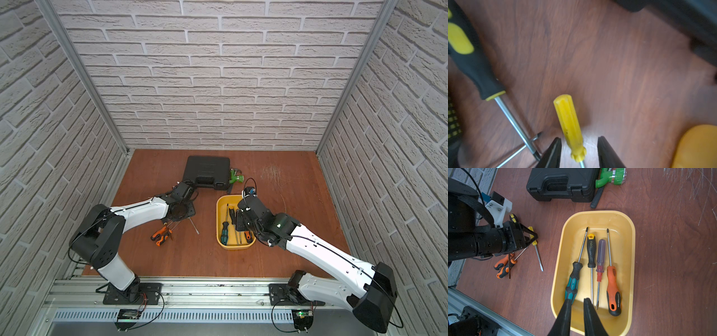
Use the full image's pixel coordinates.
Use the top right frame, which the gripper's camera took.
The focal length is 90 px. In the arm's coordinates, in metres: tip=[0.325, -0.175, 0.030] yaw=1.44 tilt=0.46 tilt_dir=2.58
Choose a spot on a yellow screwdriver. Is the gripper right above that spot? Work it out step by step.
Yellow screwdriver: pixel (570, 125)
Going straight down, the gripper lands at: (580, 138)
Error right in the image ≈ -0.010 m
Error up in the image ≈ 0.015 m
Image right, in the arm's axes = (cos(yaw), sin(yaw)) = (cos(1.44), sin(1.44)) = (0.130, 0.991)
Image up, in the arm's axes = (-sin(yaw), cos(yaw)) = (-0.991, 0.130)
Move = error right × image right + error up × image up = -0.010 × (0.130, 0.991) + 0.015 × (-0.991, 0.130) = (-0.016, -0.008) m
Target = tip + move = (0.325, -0.175) + (-0.016, -0.008) = (0.309, -0.183) m
Distance to move = √((-0.016)² + (-0.008)²) = 0.018 m
Lined up (within 0.02 m)? 0.018 < 0.02, so yes
